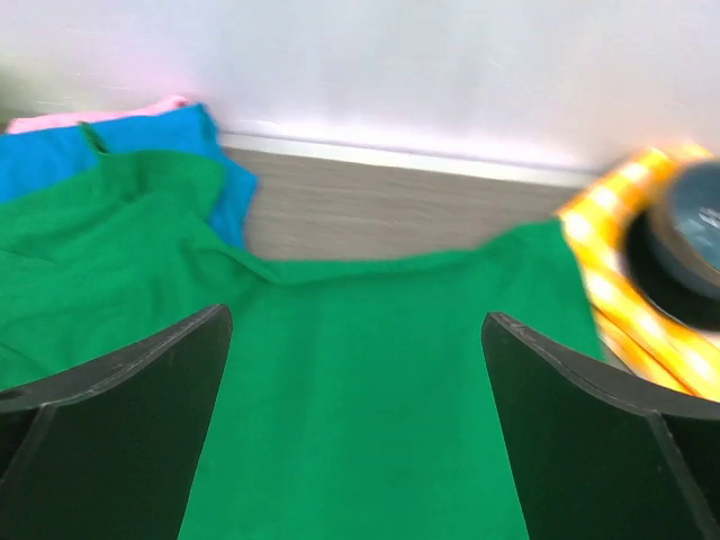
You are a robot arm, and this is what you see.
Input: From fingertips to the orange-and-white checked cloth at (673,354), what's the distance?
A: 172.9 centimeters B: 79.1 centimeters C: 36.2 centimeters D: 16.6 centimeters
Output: C
